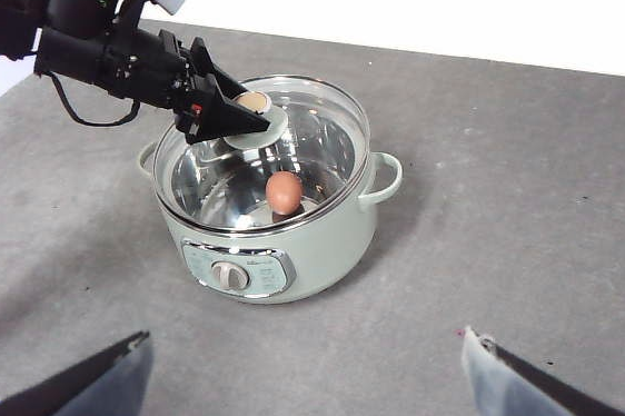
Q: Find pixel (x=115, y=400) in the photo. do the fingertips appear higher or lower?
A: higher
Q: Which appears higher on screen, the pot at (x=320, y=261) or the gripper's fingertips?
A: the pot at (x=320, y=261)
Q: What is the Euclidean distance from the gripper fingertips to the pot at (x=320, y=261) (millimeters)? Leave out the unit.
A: 388
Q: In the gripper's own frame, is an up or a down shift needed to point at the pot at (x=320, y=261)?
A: down
